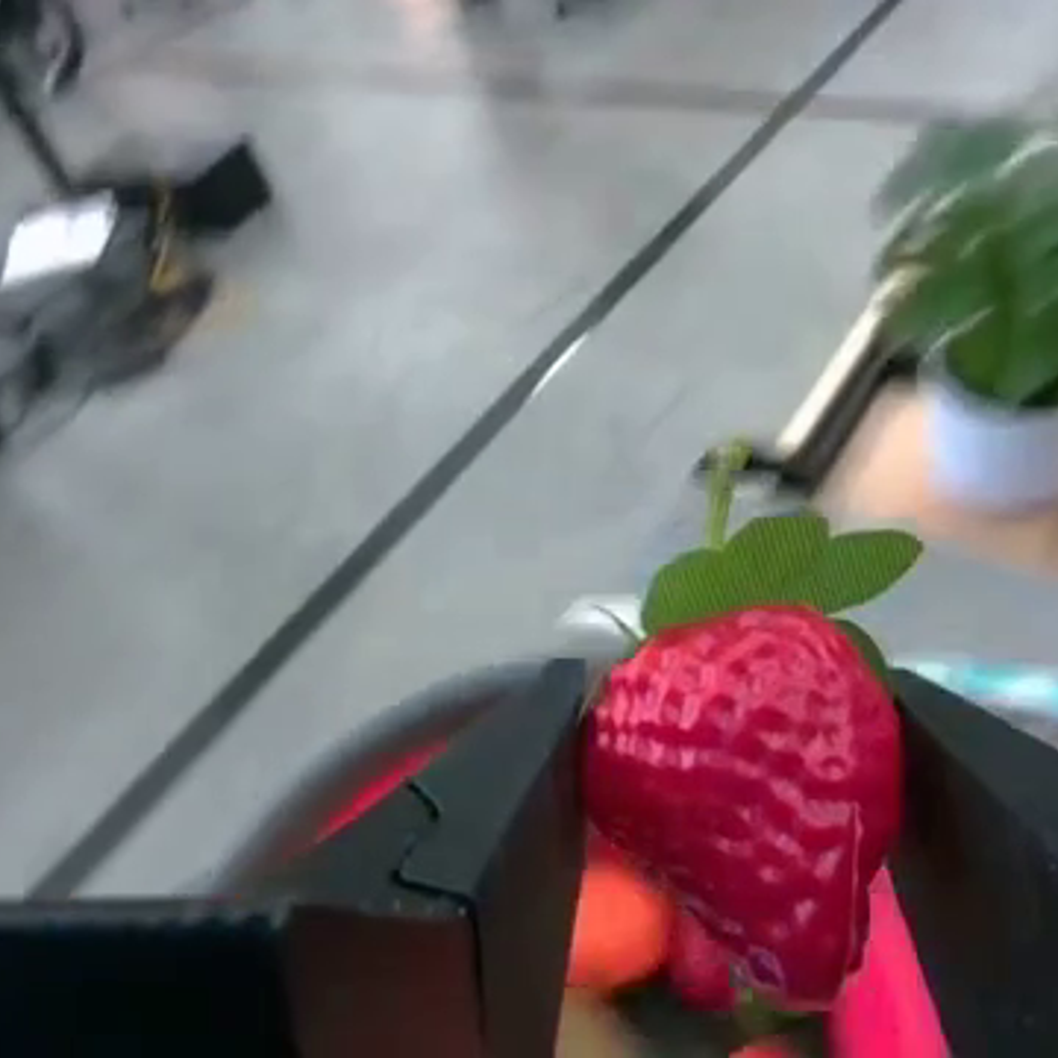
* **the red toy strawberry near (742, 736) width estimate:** 3 cm
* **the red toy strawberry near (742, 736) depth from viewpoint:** 8 cm
